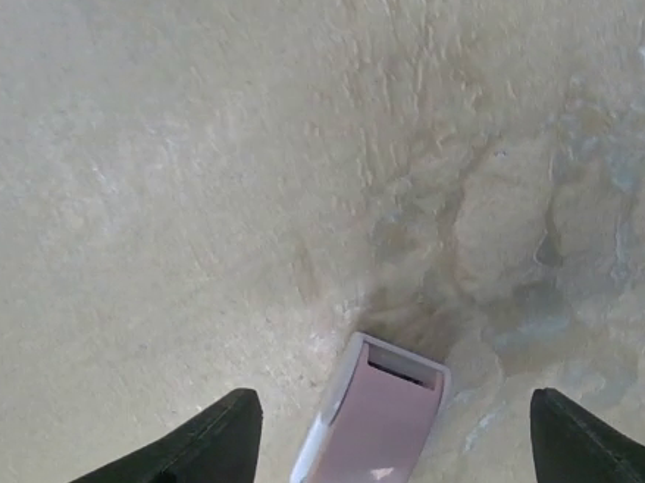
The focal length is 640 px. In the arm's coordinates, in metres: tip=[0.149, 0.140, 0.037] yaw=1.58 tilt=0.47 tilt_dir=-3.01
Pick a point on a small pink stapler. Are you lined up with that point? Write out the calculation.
Small pink stapler: at (382, 401)
Going straight down, the gripper lands at: (397, 386)
Offset right in the image ≈ -0.004 m
Offset up in the image ≈ -0.004 m
Image right, in the arm's axes = (cos(yaw), sin(yaw)) = (cos(1.58), sin(1.58)) = (-0.009, 1.000)
Image up, in the arm's axes = (-sin(yaw), cos(yaw)) = (-1.000, -0.009)
Move = offset right × image right + offset up × image up = -0.004 × (-0.009, 1.000) + (-0.004) × (-1.000, -0.009) = (0.004, -0.004) m
Target = tip + move = (0.149, 0.140) + (0.004, -0.004) = (0.153, 0.136) m
Distance to move = √(0.004² + (-0.004)²) = 0.006 m
Lined up (within 0.02 m)? 0.006 < 0.02, so yes
